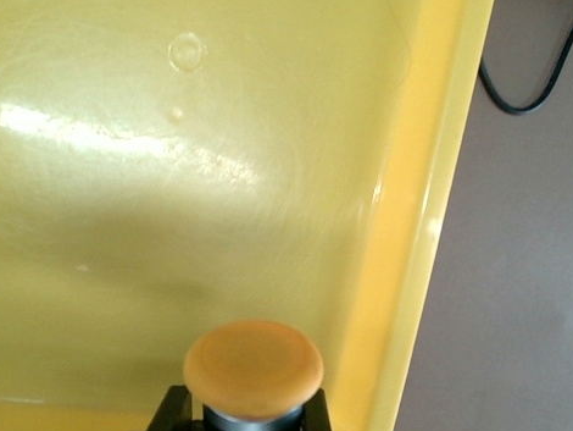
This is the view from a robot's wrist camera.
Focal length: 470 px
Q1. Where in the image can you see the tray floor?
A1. (131, 194)

